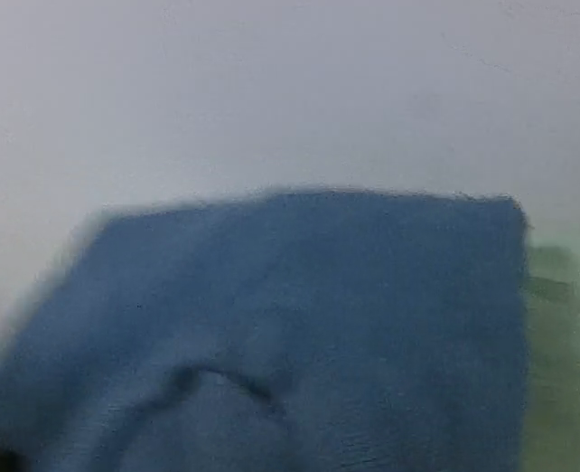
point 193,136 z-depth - 38 centimetres
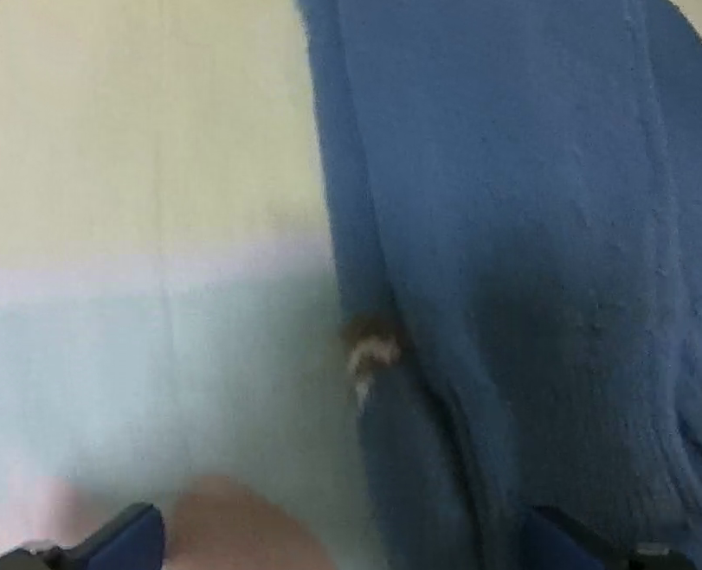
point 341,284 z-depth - 18 centimetres
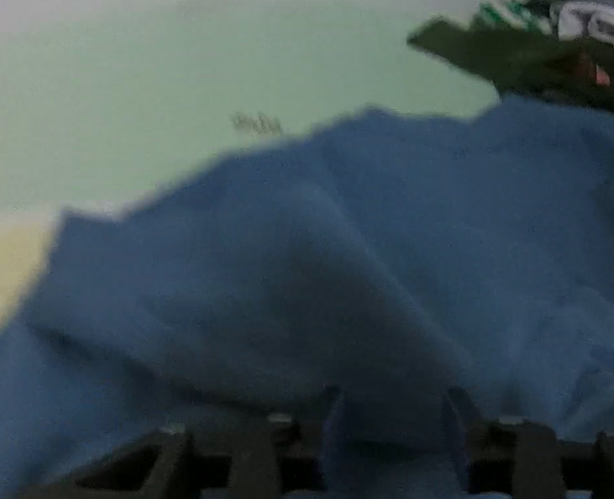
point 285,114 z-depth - 31 centimetres
